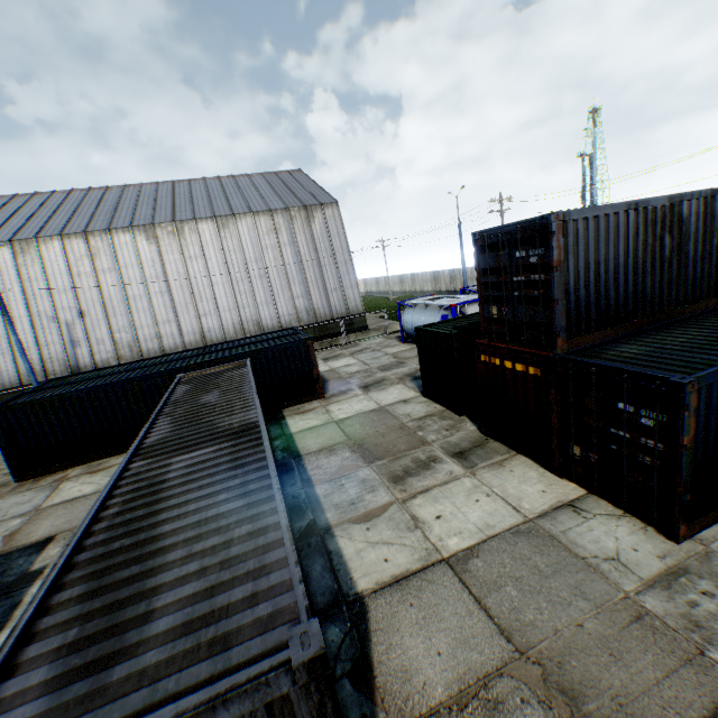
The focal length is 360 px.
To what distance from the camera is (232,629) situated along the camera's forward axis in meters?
2.95

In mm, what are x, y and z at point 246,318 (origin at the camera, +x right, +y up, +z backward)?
(-8799, 3196, -28016)

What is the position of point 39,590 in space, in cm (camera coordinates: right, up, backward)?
(-321, -233, -361)

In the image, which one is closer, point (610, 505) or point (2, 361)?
point (610, 505)

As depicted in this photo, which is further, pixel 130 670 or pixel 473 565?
pixel 473 565

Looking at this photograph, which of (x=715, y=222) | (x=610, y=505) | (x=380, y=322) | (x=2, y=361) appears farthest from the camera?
(x=380, y=322)

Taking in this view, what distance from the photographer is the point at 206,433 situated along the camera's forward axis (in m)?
7.29

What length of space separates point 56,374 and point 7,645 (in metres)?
27.7

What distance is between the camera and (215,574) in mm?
3557

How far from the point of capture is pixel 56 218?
27.5 meters

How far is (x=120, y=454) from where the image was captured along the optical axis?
1464 centimetres

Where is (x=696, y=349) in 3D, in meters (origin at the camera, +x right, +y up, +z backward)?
(6.67, 0.19, -7.11)

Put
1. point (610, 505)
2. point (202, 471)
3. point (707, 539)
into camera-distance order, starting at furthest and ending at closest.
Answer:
point (610, 505), point (707, 539), point (202, 471)

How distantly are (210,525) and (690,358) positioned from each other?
859 cm

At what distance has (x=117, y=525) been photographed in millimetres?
4715

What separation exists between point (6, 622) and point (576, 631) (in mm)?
10517

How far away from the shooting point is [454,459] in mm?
10086

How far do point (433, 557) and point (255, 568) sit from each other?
454cm

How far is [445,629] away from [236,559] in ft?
12.5

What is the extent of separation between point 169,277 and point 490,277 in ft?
81.4

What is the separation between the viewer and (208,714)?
2346 mm

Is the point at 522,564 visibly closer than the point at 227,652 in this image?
No

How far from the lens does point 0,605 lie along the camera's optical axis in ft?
25.2
